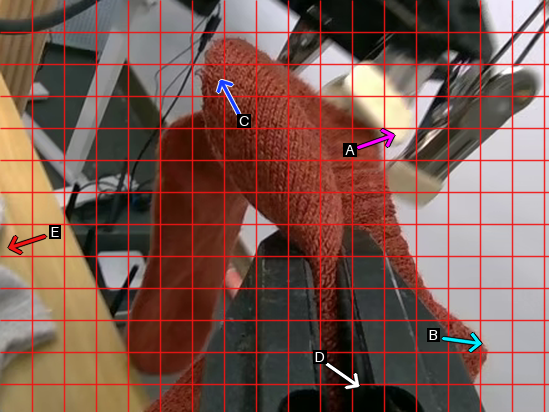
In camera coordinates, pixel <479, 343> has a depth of 10 cm.
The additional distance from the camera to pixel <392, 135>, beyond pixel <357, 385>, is 6 cm.
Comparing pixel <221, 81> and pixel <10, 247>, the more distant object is pixel <10, 247>.
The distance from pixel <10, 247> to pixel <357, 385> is 31 cm.
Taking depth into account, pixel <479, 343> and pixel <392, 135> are 5 cm apart.
